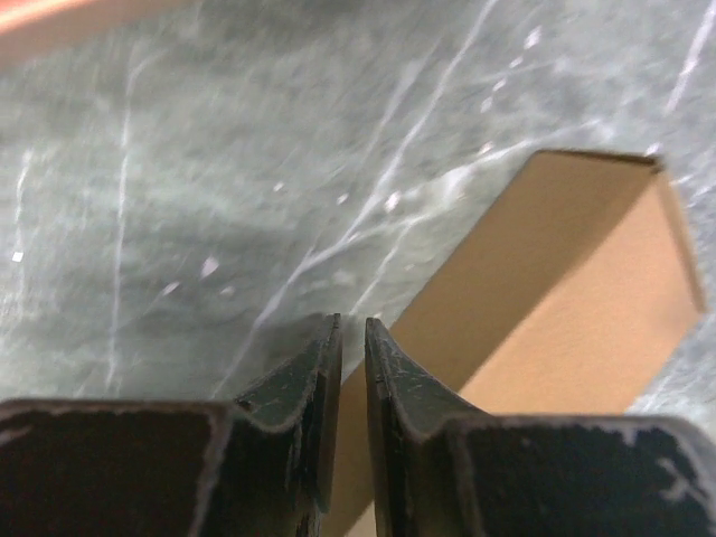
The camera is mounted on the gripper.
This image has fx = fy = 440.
Operator: Estimate the camera's range to pixel (379,154).
Robot: 0.151 meters
Operator: From this vantage point, how far off is pixel (402,267)?
Robot: 0.171 meters
Operator: Is pixel (307,312) in excess of 0.3 meters from the lens? Yes or no?
Robot: no
Operator: Depth to pixel (166,371), please.
Robot: 0.141 meters
Operator: Give me the range from the camera to pixel (46,282).
Robot: 0.118 meters
Operator: depth from camera for pixel (328,288)
Robot: 0.159 meters
Operator: What's the z-distance of pixel (695,275) from the camera?
Robot: 0.174 meters
